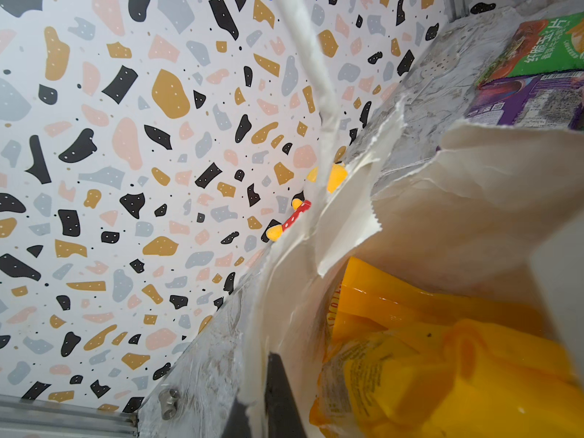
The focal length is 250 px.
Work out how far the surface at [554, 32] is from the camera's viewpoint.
The surface at [554, 32] sits about 41.8 centimetres away.
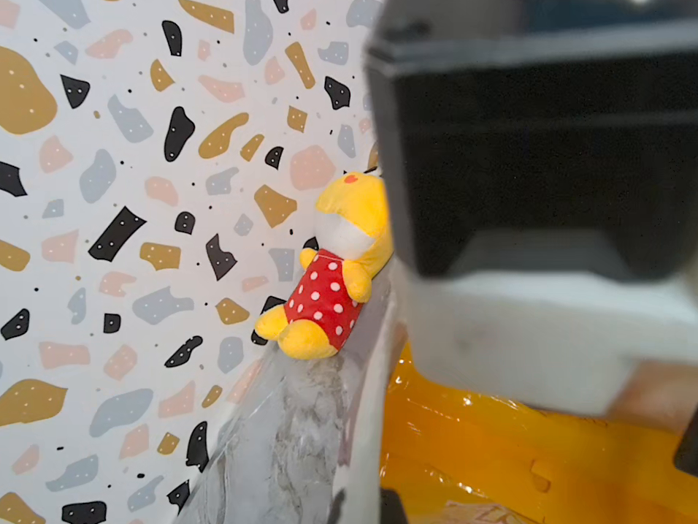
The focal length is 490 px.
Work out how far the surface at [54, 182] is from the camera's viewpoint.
The surface at [54, 182] sits about 44.1 centimetres away.
